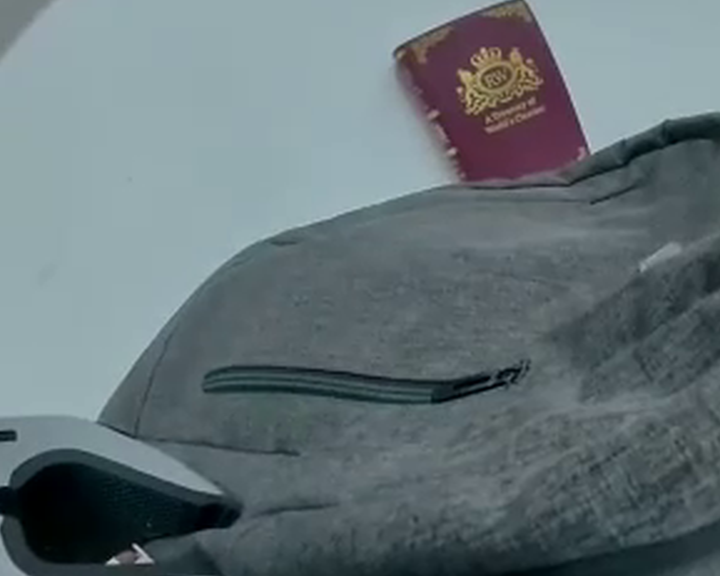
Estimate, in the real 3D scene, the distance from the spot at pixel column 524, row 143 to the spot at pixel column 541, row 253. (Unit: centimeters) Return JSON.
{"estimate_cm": 32.9}
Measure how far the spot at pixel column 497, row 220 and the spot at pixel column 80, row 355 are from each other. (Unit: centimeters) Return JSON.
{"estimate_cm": 61.8}
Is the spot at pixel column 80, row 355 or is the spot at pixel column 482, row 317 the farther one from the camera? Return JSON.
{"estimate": "spot at pixel column 80, row 355"}
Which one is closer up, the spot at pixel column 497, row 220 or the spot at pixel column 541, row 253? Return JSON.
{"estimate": "spot at pixel column 541, row 253"}
